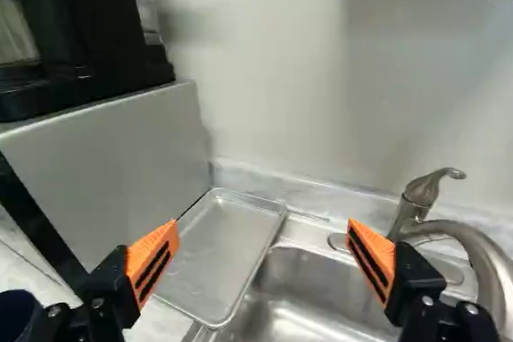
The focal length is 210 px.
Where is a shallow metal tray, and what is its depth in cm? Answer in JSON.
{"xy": [227, 230], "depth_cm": 52.7}
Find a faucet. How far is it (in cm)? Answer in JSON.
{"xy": [500, 302], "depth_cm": 19.9}
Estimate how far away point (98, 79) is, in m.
0.321
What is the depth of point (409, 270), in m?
0.111
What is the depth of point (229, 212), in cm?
58.7
